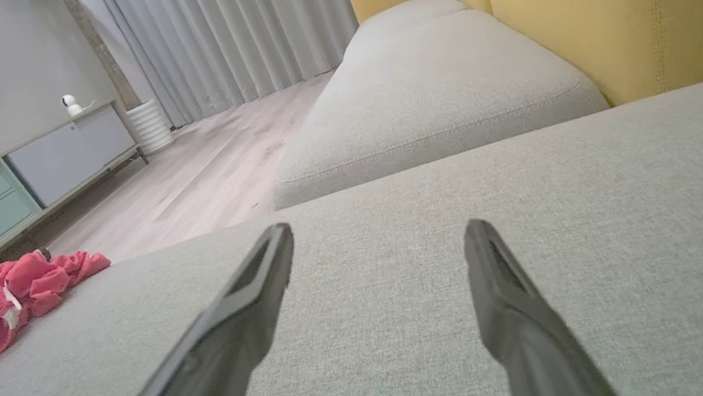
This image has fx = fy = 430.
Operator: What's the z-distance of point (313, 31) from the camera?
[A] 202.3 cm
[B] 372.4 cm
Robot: [B]
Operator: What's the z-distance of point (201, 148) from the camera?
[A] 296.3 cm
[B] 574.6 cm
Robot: [A]
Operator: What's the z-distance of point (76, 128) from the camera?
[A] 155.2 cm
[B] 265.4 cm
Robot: [B]
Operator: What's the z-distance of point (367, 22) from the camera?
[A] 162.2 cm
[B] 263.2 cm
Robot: [B]
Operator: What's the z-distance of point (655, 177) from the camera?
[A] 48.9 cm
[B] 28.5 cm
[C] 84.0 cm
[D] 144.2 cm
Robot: [B]
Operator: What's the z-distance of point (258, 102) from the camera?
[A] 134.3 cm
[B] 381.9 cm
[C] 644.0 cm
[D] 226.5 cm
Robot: [B]
